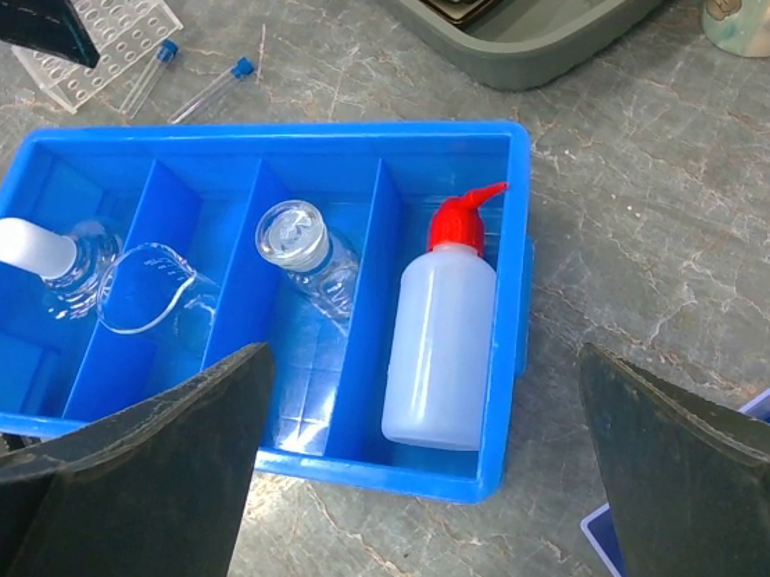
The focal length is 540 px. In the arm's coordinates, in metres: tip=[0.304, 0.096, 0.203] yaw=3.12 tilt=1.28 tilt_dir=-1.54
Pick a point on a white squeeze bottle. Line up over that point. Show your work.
White squeeze bottle: pixel (436, 391)
Where the gripper would land: (474, 434)
Error right in the image ≈ -0.018 m
Error up in the image ≈ 0.022 m
Image right, in the arm's axes = (cos(yaw), sin(yaw)) = (cos(3.12), sin(3.12)) = (-1.000, 0.022)
Image up, in the arm's axes = (-sin(yaw), cos(yaw)) = (-0.022, -1.000)
Move = error right × image right + error up × image up = -0.018 × (-1.000, 0.022) + 0.022 × (-0.022, -1.000) = (0.018, -0.022) m
Goal = tip + move = (0.304, 0.096) + (0.018, -0.022) = (0.322, 0.074) m
Distance to move = √(0.018² + (-0.022)²) = 0.028 m
Lined up to begin with (within 0.02 m)? 0.028 ≥ 0.02, so no
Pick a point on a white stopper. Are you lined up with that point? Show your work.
White stopper: pixel (43, 253)
Where the gripper would land: (474, 434)
Error right in the image ≈ -0.253 m
Error up in the image ≈ 0.109 m
Image right, in the arm's axes = (cos(yaw), sin(yaw)) = (cos(3.12), sin(3.12)) = (-1.000, 0.022)
Image up, in the arm's axes = (-sin(yaw), cos(yaw)) = (-0.022, -1.000)
Move = error right × image right + error up × image up = -0.253 × (-1.000, 0.022) + 0.109 × (-0.022, -1.000) = (0.251, -0.115) m
Goal = tip + move = (0.304, 0.096) + (0.251, -0.115) = (0.555, -0.019) m
Distance to move = √(0.251² + (-0.115)²) = 0.276 m
Lined up (within 0.02 m)? 0.276 ≥ 0.02, so no
